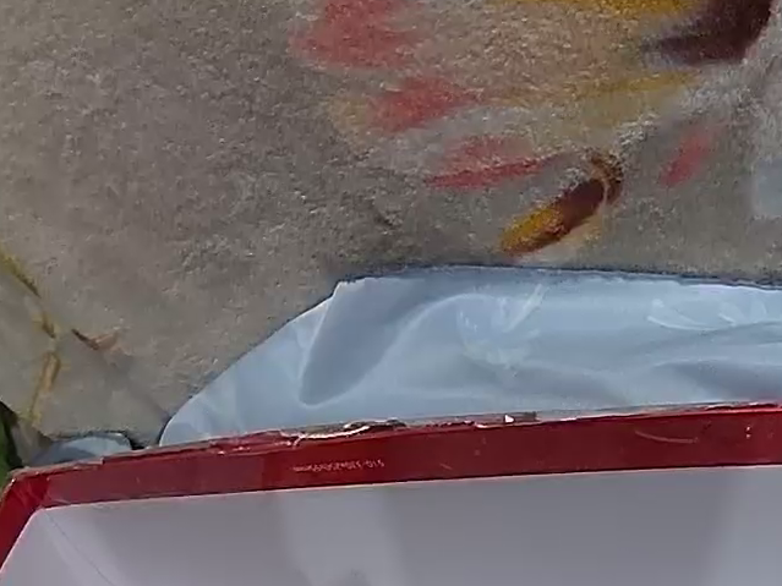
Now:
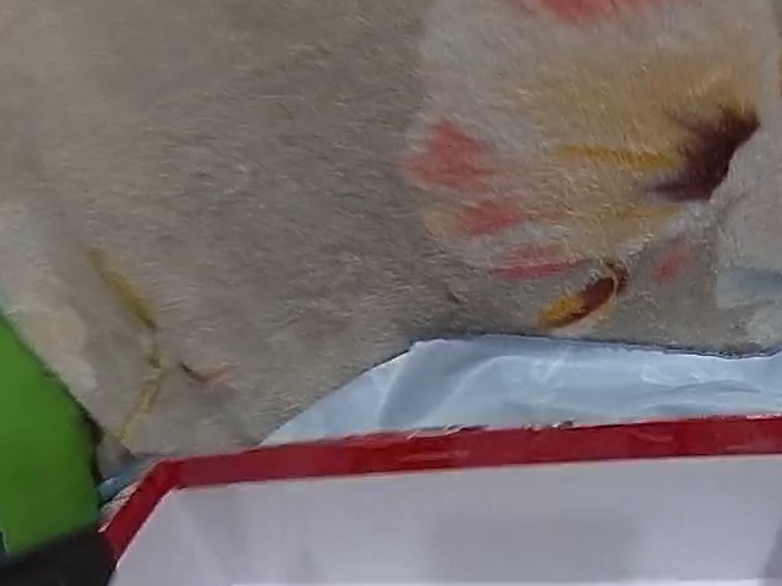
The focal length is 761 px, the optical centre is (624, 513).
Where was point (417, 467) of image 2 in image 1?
[317, 481]
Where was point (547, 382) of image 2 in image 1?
[517, 329]
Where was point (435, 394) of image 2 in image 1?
[371, 349]
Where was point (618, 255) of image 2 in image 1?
[607, 146]
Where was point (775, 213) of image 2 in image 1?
out of view
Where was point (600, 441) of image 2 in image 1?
[580, 442]
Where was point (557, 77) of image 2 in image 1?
out of view
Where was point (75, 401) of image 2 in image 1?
out of view
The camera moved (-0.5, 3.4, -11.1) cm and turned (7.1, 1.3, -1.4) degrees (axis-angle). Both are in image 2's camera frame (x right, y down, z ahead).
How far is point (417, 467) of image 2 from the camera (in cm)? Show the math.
Match in image 1: (317, 481)
Lens distortion: too large to triangulate
Depth by eye ~ 31.5 cm
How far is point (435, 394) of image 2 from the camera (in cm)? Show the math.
Match in image 1: (371, 349)
Lens distortion: too large to triangulate
Depth by eye ~ 41.1 cm
